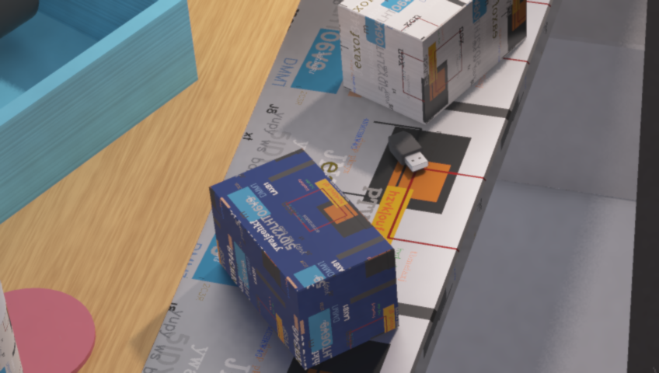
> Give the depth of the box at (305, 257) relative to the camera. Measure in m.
1.15
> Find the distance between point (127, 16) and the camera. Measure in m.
1.40
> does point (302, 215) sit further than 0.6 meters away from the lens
yes
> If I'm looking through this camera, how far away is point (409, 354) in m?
1.18
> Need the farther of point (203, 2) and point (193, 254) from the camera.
point (203, 2)
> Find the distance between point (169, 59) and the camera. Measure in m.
1.37
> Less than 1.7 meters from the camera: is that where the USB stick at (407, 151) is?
yes
